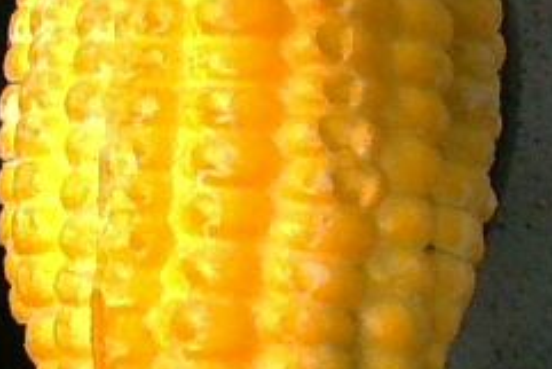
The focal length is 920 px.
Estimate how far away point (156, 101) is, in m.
0.073
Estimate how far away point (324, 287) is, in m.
0.069
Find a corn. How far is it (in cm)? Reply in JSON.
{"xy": [257, 56], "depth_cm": 7.2}
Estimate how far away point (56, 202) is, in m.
0.079
